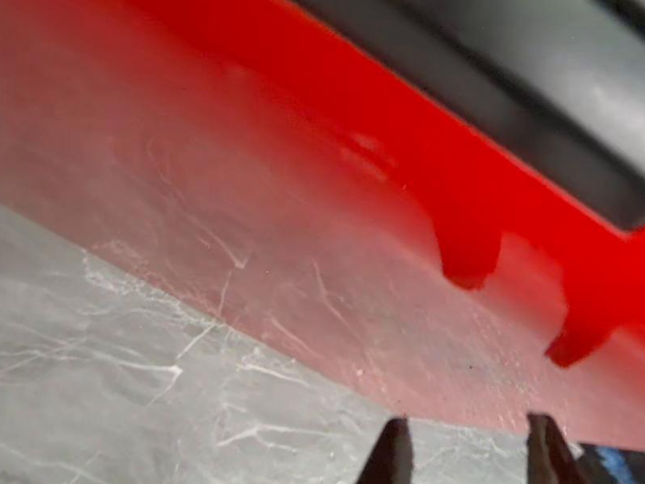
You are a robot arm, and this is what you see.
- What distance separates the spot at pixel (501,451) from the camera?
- Approximately 9.4 inches.
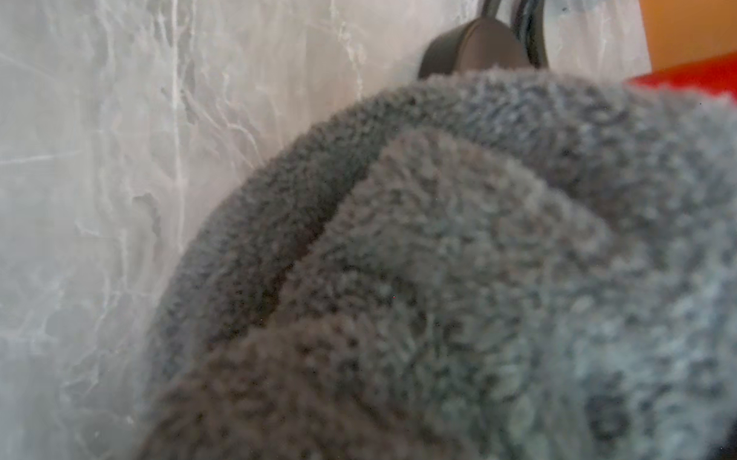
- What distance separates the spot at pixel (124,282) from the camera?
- Approximately 3.7 inches.
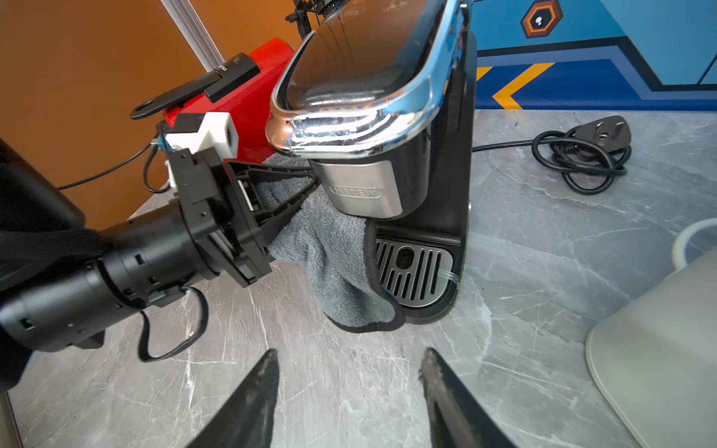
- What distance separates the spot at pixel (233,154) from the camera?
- Approximately 9.5 inches.
